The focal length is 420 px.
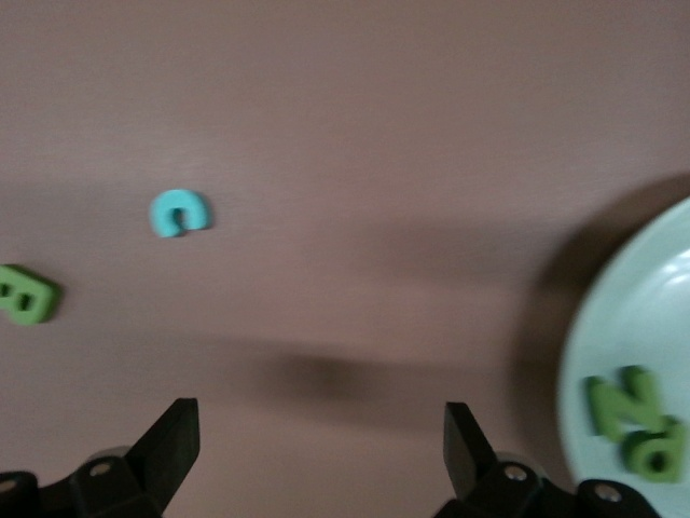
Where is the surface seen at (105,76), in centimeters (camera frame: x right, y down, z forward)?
(-11.9, -9.2, 20.3)

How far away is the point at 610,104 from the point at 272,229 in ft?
0.566

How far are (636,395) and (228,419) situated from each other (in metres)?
0.204

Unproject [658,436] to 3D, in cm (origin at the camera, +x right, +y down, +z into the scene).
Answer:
(15.1, 8.4, 20.2)

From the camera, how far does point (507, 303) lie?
0.208 m

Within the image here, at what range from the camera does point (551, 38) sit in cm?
19.4

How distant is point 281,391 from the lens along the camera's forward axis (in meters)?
0.216

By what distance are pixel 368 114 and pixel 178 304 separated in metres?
0.134

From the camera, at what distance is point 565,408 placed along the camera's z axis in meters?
0.190

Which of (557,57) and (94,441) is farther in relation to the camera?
(94,441)

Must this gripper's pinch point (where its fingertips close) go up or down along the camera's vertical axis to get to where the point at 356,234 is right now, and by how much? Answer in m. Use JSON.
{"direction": "up", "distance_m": 0.077}

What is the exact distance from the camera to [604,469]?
0.204m

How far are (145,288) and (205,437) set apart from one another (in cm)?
8.5

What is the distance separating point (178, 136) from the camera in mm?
205

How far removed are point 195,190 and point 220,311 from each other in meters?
0.062

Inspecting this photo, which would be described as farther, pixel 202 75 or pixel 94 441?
pixel 94 441

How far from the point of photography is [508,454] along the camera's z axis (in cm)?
11.9

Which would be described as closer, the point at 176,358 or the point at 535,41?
the point at 535,41

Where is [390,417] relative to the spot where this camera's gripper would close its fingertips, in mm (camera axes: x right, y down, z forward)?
(32, 17, 52)

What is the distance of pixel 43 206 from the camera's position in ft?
0.691

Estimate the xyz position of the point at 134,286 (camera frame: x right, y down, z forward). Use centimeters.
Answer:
(-11.0, 1.2, 21.3)

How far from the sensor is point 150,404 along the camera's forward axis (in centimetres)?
22.0

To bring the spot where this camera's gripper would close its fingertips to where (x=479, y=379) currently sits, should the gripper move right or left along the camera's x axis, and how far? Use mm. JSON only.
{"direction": "right", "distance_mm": 77}

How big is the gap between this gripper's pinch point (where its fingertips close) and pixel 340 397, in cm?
5.2

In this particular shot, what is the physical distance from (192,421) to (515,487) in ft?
0.345
